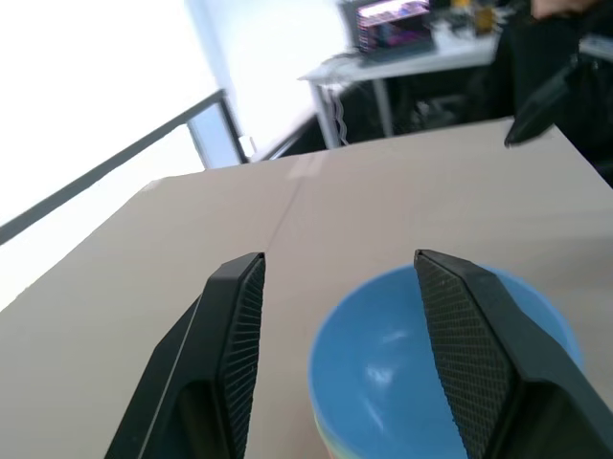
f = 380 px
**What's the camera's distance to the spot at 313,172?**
That's 0.636 m.

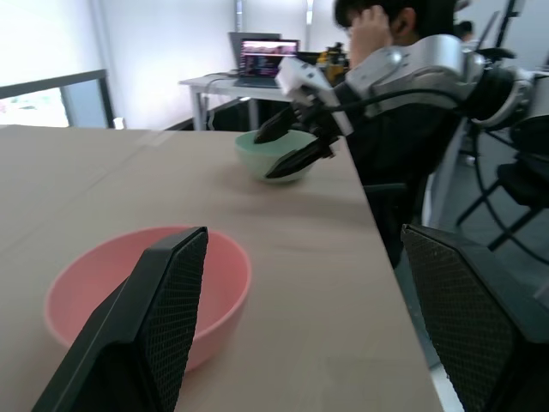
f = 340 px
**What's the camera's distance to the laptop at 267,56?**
That's 1.318 m.

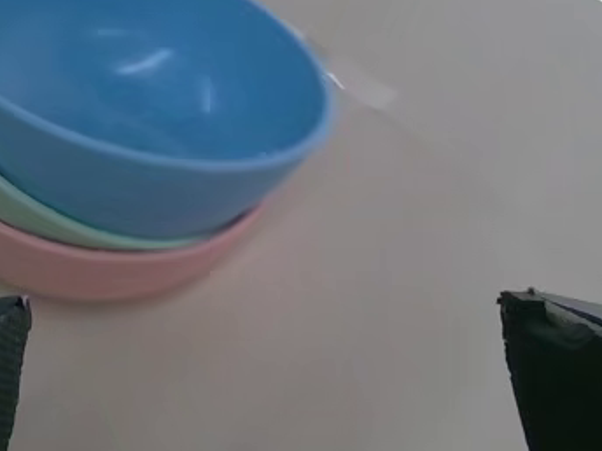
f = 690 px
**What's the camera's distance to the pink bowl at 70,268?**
That's 0.218 m.

